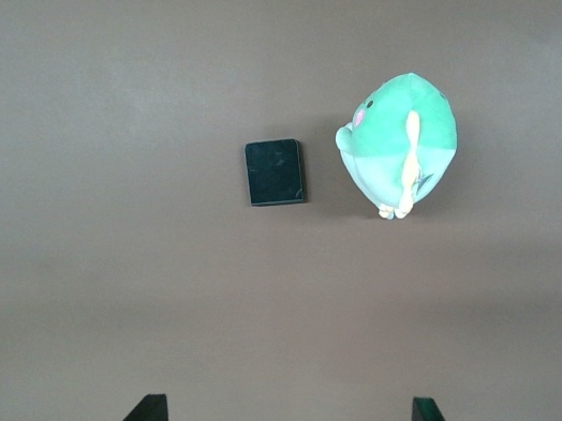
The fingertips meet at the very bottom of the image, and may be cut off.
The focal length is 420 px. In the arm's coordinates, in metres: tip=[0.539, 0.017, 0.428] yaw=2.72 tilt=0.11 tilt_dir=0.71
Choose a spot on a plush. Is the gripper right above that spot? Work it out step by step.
Plush: at (398, 143)
Spot straight below the gripper: (324, 233)
Offset right in the image ≈ 0.073 m
Offset up in the image ≈ 0.113 m
Image right, in the arm's axes = (cos(yaw), sin(yaw)) = (cos(2.72), sin(2.72)) = (-0.912, 0.409)
Image up, in the arm's axes = (-sin(yaw), cos(yaw)) = (-0.409, -0.912)
Move = offset right × image right + offset up × image up = 0.073 × (-0.912, 0.409) + 0.113 × (-0.409, -0.912) = (-0.113, -0.073) m
New position = tip + move = (0.539, 0.017) + (-0.113, -0.073) = (0.426, -0.056) m
Length of the move = √((-0.113)² + (-0.073)²) = 0.135 m
Lined up (within 0.02 m)? 0.135 ≥ 0.02, so no
